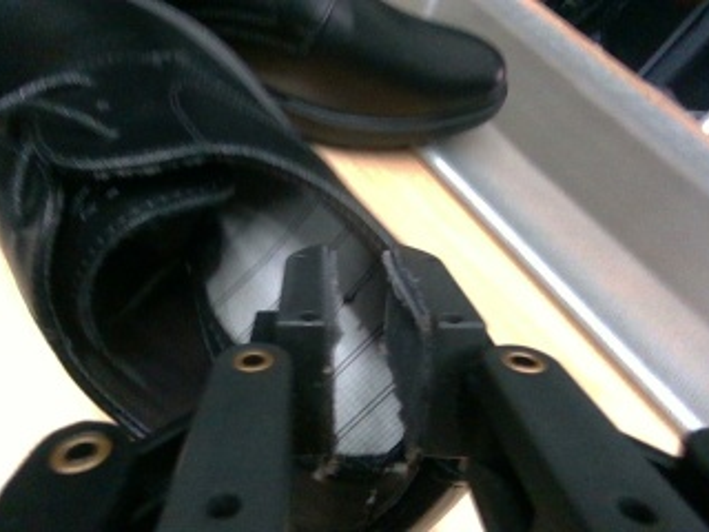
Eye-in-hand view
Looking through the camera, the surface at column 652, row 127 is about 42.5 centimetres away.
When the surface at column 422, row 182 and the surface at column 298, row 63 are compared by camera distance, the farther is the surface at column 422, row 182.
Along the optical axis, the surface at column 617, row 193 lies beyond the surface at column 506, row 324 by 9.5 centimetres.
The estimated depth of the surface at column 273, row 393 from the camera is 6.4 centimetres.
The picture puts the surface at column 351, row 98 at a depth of 27.2 centimetres.
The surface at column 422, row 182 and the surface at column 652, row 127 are 25.2 centimetres apart.
